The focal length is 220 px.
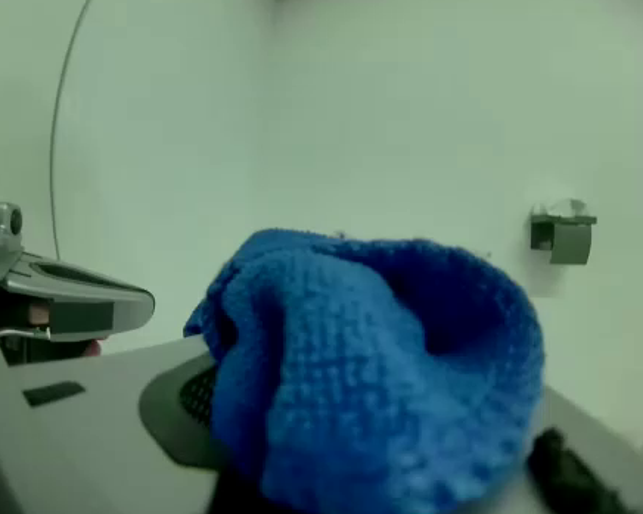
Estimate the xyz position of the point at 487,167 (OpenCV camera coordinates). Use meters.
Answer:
(0.511, -0.247, 0.565)

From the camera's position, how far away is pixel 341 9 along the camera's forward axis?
2.002ft

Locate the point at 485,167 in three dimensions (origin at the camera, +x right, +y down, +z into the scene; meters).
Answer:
(0.507, -0.248, 0.567)

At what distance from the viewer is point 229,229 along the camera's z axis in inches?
31.27

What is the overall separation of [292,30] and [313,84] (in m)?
0.38

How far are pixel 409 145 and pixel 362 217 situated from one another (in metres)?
0.28

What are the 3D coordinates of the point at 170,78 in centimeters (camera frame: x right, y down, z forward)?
(-44.0, -50.8, 42.7)

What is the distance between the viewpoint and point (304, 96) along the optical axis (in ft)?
2.43

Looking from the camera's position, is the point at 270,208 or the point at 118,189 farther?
the point at 270,208

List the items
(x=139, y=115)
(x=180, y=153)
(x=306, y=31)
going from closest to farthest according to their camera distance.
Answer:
(x=139, y=115), (x=180, y=153), (x=306, y=31)

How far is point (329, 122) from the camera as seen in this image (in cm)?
72.5

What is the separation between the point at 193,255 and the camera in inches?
26.76

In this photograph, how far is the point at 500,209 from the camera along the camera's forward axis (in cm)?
56.9

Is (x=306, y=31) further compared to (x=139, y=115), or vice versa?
(x=306, y=31)

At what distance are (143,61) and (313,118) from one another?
61.1 cm

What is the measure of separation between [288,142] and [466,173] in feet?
2.13

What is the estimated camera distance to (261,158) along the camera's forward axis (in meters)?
0.85

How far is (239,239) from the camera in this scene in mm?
852

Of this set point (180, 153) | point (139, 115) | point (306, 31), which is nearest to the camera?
point (139, 115)

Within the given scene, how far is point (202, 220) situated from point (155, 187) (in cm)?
19.7

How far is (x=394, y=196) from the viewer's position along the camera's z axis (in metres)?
0.69

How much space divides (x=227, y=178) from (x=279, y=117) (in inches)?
13.85
